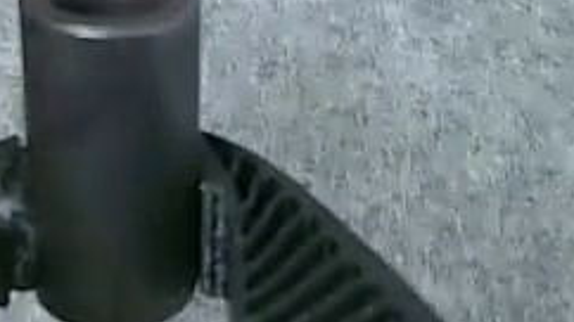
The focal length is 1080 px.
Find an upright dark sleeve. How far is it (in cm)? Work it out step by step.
Pixel: (115, 145)
Opposite edges: (24, 150), (199, 147)
Apparent size = sqrt((199 - 24)^2 + (150 - 147)^2) = 175 px
Real size ≈ 1.9 cm
Depth = focal length * real size / apparent size = 1080 * 1.9 / 175 = 11.7 cm
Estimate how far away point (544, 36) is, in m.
0.220
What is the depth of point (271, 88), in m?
0.202
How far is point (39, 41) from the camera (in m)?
0.112
